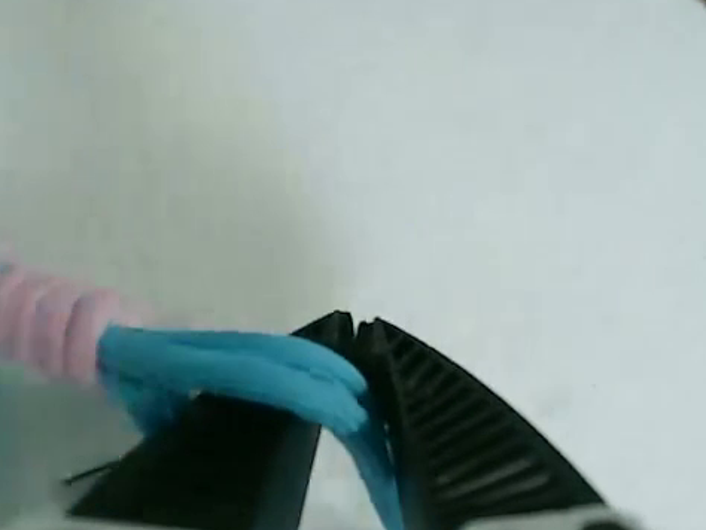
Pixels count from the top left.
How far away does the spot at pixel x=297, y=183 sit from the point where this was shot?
The depth is 172 mm.
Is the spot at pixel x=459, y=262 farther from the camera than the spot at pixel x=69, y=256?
Yes
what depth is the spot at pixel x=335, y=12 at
187 mm from the camera.
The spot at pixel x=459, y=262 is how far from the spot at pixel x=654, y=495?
My estimate is 80 mm.
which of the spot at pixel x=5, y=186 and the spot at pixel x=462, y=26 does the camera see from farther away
the spot at pixel x=462, y=26
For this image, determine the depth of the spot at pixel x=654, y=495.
Its depth is about 176 mm.
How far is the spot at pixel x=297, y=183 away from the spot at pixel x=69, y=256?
Roughly 55 mm in a straight line.
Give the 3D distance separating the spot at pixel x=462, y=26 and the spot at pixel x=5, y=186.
They're about 131 mm apart.
